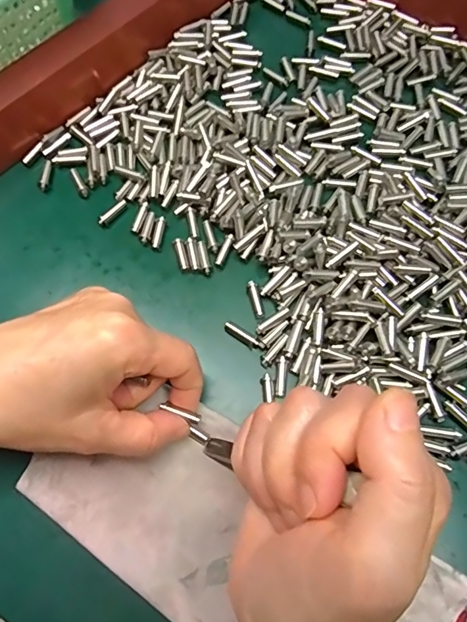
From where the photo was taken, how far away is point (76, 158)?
288 mm

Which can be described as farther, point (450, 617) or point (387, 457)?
point (450, 617)

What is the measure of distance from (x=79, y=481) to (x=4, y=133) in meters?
0.210

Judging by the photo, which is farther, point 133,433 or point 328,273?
point 328,273

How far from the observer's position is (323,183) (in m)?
0.279

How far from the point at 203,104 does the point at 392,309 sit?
184 mm

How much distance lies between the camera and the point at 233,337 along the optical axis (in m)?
0.247

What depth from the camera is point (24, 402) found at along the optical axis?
0.562ft

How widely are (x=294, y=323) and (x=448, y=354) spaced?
8.3cm

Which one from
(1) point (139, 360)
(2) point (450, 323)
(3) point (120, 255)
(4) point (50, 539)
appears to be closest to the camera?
(1) point (139, 360)

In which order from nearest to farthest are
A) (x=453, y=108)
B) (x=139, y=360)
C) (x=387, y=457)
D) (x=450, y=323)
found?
(x=387, y=457) → (x=139, y=360) → (x=450, y=323) → (x=453, y=108)

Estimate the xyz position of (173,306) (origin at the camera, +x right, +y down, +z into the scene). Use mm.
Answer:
(-34, -3, 257)

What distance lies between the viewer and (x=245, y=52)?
0.319 metres

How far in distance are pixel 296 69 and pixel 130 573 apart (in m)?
0.320

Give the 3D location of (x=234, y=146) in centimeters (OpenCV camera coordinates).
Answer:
(0.1, -10.5, 28.9)

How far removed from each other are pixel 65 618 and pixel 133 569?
0.121ft

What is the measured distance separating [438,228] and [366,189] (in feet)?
0.159

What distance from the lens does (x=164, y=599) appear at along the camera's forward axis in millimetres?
200

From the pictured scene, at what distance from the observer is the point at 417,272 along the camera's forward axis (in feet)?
0.825

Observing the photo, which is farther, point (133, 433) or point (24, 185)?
point (24, 185)

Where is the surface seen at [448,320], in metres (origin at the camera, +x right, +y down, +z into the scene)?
(0.115, 0.005, 0.241)

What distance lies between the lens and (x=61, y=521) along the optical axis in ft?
0.694

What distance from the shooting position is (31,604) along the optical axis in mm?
205
